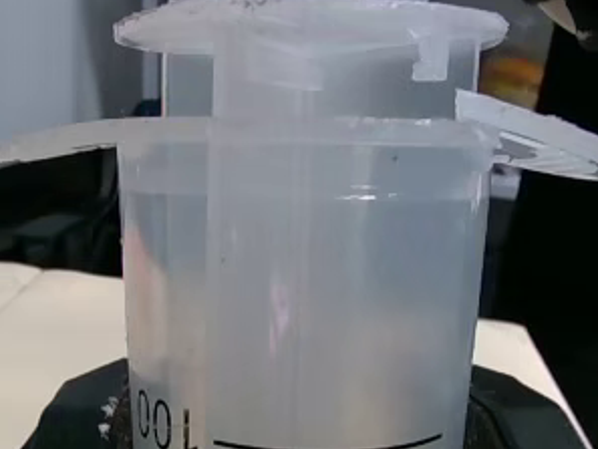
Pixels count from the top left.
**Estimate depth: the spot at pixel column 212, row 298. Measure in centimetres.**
7.0 cm.

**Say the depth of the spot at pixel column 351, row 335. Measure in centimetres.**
7.0 cm.

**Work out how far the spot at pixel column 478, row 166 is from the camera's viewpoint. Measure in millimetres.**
76 mm.

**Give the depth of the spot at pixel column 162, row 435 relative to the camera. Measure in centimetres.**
7.4 cm.

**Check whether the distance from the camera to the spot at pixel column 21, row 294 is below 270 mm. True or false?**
False.

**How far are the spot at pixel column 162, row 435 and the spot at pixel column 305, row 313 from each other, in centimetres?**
1.9 cm.

